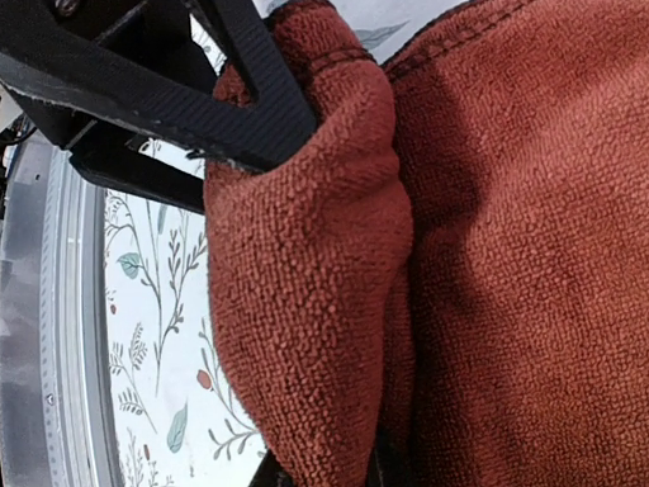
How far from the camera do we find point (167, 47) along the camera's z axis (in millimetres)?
142

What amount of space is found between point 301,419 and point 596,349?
6.0 centimetres

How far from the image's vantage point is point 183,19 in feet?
0.444

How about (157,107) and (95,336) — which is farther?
(95,336)

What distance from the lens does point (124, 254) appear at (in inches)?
9.21

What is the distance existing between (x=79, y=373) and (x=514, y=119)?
303 millimetres

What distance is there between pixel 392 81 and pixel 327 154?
0.143ft

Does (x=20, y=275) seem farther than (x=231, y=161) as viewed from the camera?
Yes

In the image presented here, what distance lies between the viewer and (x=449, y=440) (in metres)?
0.092

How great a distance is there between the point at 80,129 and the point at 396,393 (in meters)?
0.129

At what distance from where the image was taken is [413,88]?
109mm

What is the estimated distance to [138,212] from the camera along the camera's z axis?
0.231 m

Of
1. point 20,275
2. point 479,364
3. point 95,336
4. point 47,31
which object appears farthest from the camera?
point 20,275

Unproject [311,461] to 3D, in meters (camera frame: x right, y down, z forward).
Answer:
(-0.002, 0.038, 0.069)

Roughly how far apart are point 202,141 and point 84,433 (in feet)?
0.881

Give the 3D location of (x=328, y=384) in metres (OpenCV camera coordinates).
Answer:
(0.001, 0.025, 0.072)

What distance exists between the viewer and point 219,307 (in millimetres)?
83

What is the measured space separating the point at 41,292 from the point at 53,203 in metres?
0.088

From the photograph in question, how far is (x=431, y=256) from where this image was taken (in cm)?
10.2

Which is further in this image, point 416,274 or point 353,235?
point 416,274

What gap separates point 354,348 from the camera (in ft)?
0.249

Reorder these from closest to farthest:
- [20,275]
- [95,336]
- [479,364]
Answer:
[479,364]
[95,336]
[20,275]

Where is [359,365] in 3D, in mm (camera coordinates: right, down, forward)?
(6, 22, 76)
